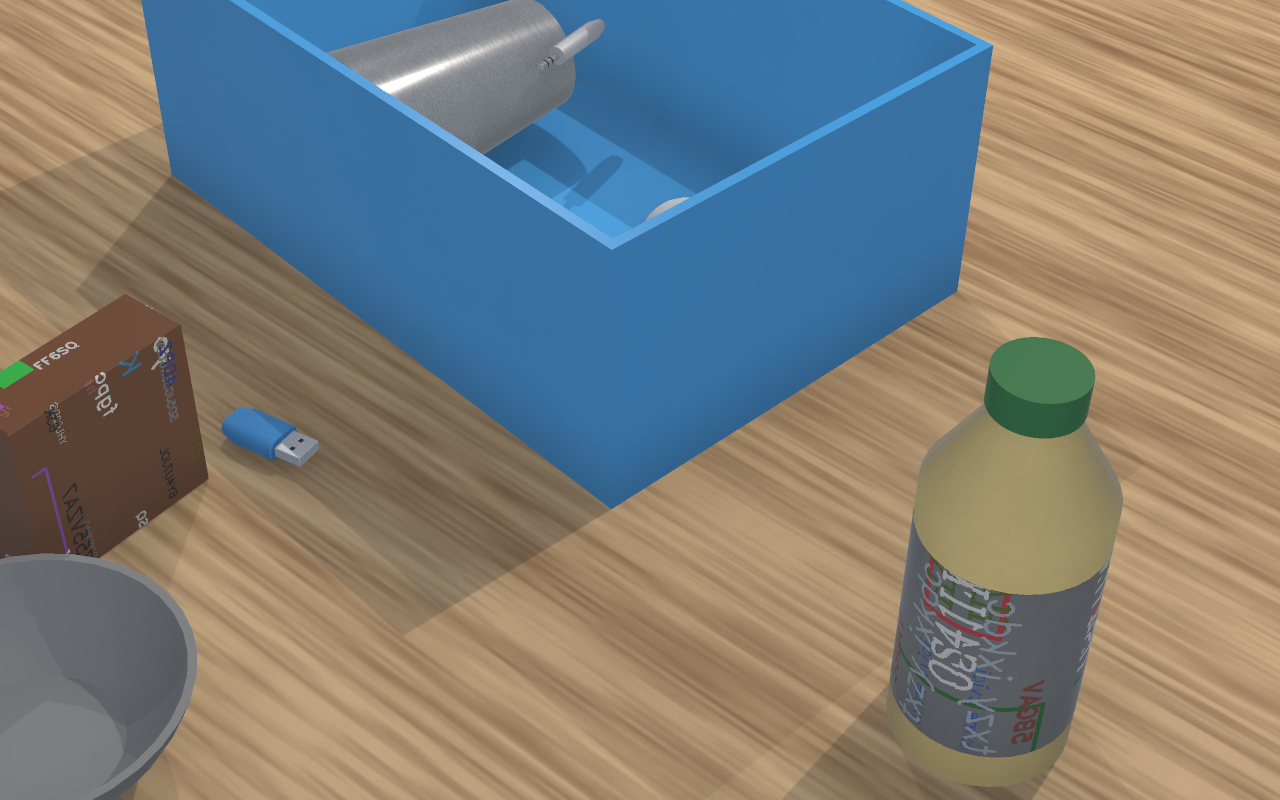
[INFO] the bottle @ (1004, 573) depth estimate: 57.0 centimeters
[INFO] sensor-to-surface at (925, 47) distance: 77.7 centimeters
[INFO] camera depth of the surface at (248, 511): 72.7 centimeters
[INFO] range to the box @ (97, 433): 67.8 centimeters
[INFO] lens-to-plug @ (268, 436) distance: 74.4 centimeters
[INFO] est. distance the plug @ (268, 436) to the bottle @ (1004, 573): 30.5 centimeters
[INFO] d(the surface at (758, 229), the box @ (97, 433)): 24.5 centimeters
